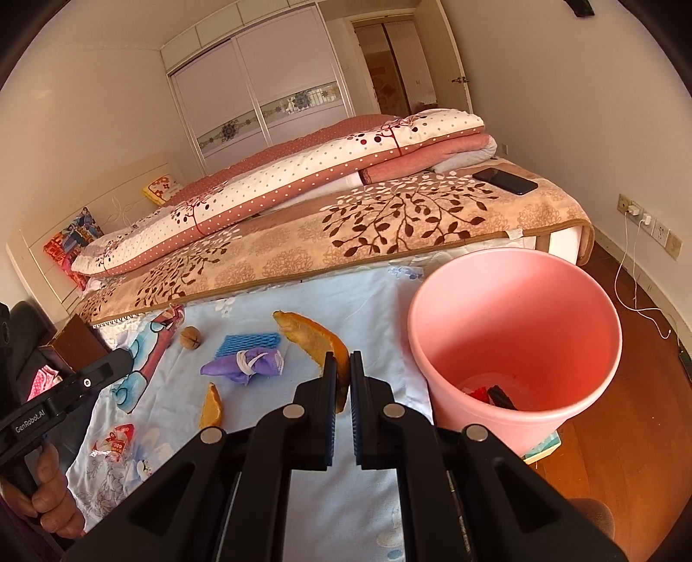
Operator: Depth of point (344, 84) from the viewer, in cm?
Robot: 192.1
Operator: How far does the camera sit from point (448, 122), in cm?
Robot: 50.6
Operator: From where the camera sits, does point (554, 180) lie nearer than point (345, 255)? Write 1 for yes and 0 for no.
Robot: 0
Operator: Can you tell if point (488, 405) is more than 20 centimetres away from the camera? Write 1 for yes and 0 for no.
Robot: 0
